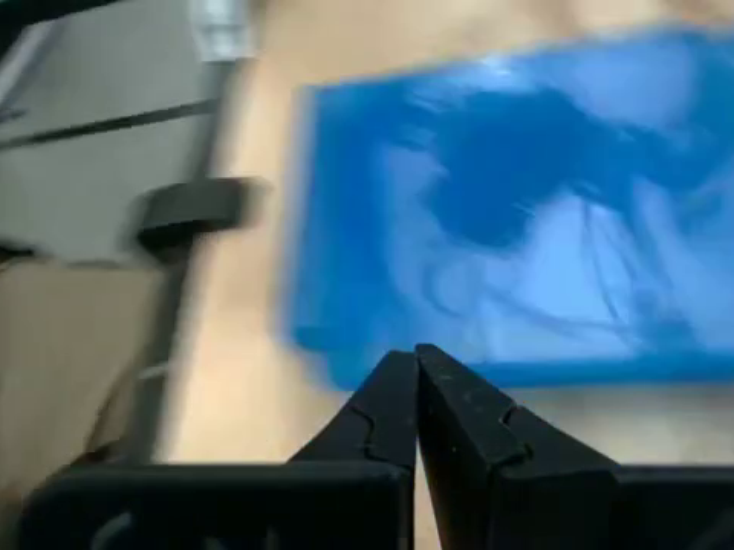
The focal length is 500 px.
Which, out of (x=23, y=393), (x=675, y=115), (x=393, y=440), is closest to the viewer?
(x=393, y=440)

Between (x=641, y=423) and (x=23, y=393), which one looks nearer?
(x=641, y=423)

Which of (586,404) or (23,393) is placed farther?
(23,393)

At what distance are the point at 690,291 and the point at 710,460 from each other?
1.82 inches

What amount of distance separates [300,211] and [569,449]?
0.149 meters

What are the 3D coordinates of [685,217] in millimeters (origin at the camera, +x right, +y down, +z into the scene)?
(95, -17, 148)

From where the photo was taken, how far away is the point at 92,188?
5.347 ft

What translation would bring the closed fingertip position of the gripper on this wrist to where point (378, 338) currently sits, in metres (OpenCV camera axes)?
(-0.007, 0.000, 0.046)

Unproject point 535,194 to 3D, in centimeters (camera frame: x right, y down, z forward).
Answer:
(5.6, -2.7, 16.7)

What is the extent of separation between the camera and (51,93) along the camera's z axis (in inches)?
79.89

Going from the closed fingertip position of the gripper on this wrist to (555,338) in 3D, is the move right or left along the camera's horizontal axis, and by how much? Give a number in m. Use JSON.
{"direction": "right", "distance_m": 0.041}

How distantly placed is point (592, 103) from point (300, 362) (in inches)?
5.58

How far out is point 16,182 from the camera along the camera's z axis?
5.732 feet

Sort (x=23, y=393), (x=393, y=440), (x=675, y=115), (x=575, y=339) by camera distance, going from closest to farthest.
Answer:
(x=393, y=440) < (x=575, y=339) < (x=675, y=115) < (x=23, y=393)

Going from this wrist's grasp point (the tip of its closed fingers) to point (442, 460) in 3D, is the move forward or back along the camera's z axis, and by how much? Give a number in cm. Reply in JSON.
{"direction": "back", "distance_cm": 2.7}

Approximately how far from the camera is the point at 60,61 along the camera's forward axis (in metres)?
2.159

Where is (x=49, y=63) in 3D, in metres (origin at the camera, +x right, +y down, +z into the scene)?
(-1.389, -0.928, 2.179)

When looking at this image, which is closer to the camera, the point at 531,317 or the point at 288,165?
the point at 531,317

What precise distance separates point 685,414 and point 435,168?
0.112 meters

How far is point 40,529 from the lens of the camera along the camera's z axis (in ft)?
0.125

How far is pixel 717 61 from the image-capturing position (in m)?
0.179

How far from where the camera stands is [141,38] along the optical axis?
212.0cm

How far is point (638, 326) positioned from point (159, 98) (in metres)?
2.014

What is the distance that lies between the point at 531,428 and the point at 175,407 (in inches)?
5.74

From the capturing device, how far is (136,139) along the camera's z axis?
1.731 meters

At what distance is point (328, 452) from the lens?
0.061m

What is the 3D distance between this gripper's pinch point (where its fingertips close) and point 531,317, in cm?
5.0
